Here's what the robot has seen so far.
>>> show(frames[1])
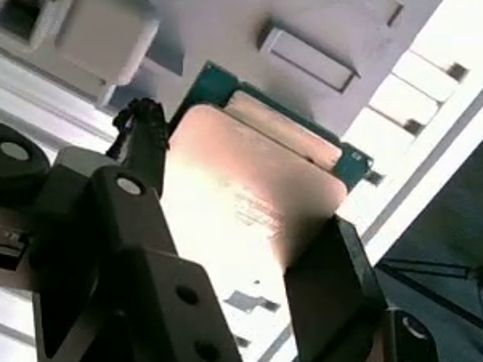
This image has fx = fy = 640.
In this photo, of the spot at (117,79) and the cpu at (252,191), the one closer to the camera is the cpu at (252,191).
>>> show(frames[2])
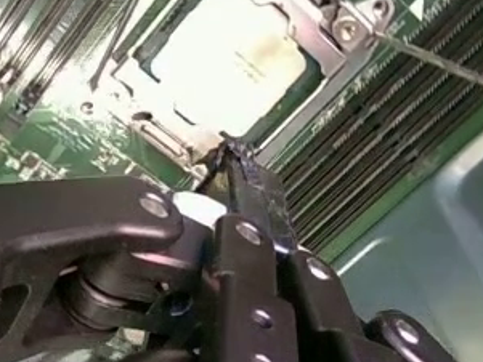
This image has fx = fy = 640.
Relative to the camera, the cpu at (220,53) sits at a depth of 224 millimetres.
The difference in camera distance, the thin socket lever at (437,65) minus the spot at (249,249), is 112 millimetres.
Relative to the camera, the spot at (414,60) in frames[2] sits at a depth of 236 millimetres.
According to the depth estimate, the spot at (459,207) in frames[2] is 240 millimetres from the camera.
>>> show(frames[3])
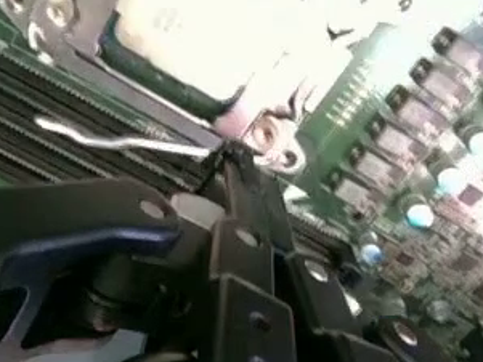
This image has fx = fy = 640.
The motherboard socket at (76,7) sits 178 millimetres from the camera.
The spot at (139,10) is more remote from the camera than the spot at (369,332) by 57 millimetres.
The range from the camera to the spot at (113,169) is 205 millimetres.
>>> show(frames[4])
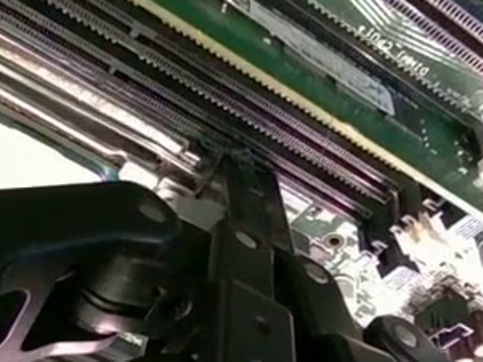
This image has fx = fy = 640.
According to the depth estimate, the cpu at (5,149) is 149 millimetres from the camera.
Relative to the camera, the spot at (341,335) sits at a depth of 104 millimetres.
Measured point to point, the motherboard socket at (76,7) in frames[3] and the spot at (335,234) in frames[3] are 112 millimetres apart.
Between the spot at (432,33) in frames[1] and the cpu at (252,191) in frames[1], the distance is 255 millimetres.
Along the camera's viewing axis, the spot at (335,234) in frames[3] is 221 millimetres out.
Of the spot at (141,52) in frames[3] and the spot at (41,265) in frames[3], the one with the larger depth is the spot at (141,52) in frames[3].
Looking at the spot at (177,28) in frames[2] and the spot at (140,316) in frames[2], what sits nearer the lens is the spot at (140,316) in frames[2].
